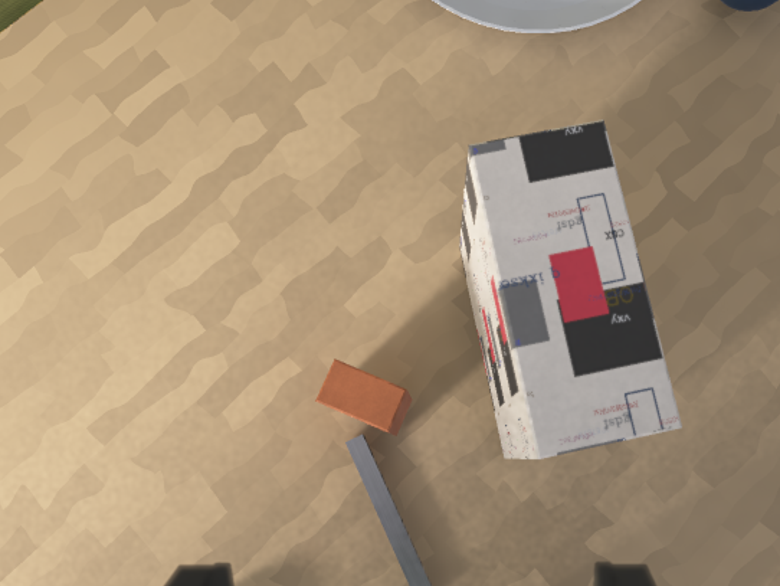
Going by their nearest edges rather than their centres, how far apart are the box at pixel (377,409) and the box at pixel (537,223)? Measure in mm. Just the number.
37

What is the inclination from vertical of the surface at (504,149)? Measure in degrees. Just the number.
90

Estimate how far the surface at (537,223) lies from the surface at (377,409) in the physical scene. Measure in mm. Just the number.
113

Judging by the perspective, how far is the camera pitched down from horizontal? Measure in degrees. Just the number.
79

